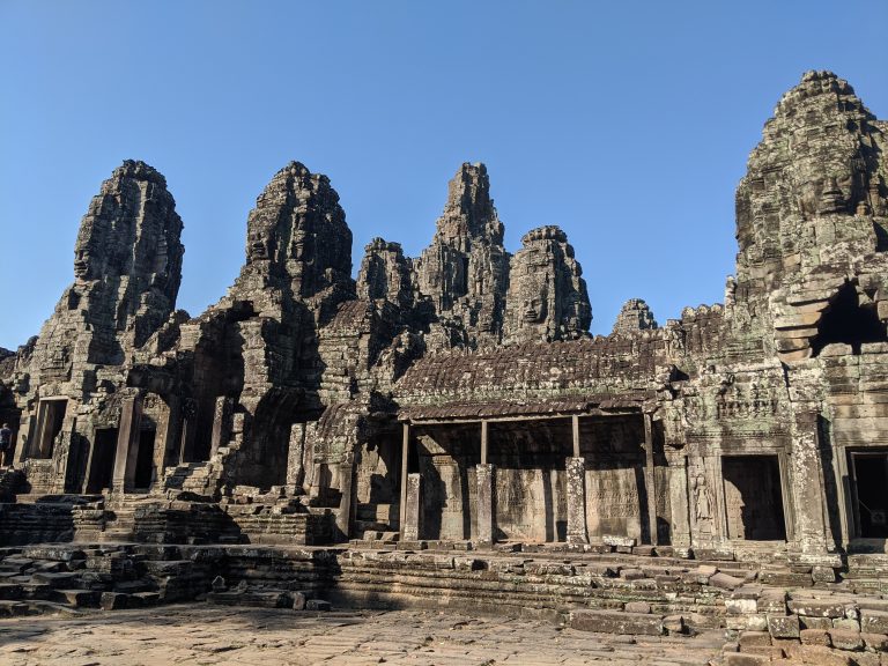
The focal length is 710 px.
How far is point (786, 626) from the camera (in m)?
7.449
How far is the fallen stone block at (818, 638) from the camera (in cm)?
724.6
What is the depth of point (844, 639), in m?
7.062
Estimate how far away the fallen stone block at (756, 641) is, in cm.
737.1
